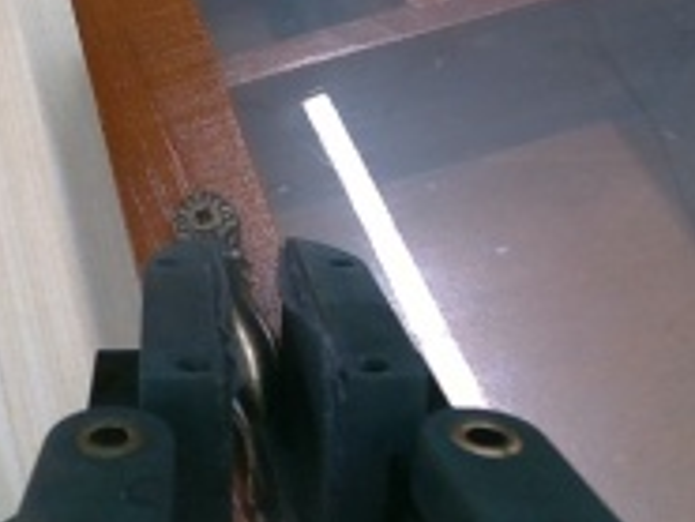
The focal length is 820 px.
is point (576, 159) more distant from the lens than point (366, 456)
Return a boolean.

True

what depth is point (20, 433) at

About 0.167 m

What is the depth value of point (238, 1)?

About 0.190 m

Report the depth value at point (388, 264).

About 0.180 m

Is it the case that point (159, 204) is closer to the camera than point (411, 388)? Return a boolean.

False

I need the actual distance from point (366, 456) to point (388, 264), not the on-screen one.

About 0.099 m

